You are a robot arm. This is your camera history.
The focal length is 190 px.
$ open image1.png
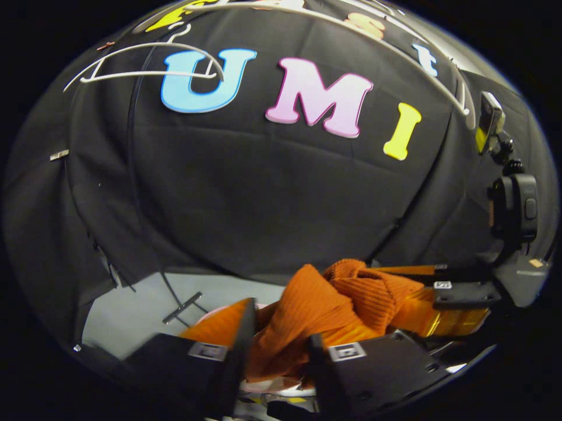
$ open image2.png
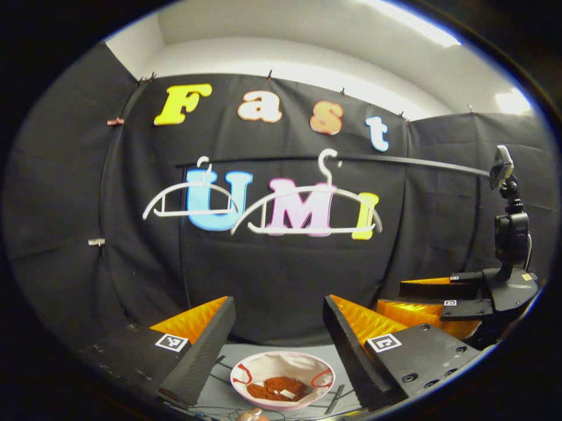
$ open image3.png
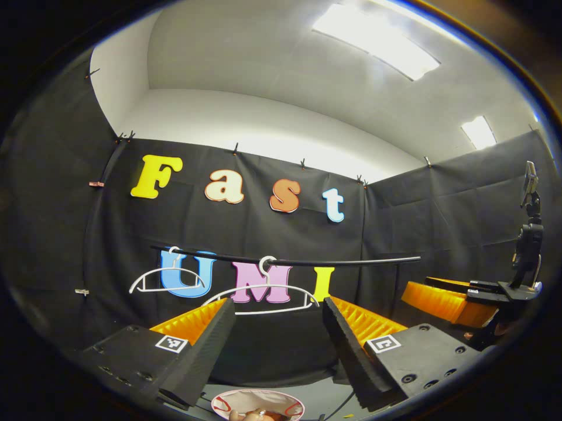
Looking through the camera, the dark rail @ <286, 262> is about 44.1 cm away.
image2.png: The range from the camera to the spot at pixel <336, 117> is 87.0 cm.
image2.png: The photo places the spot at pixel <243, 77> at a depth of 77.8 cm.
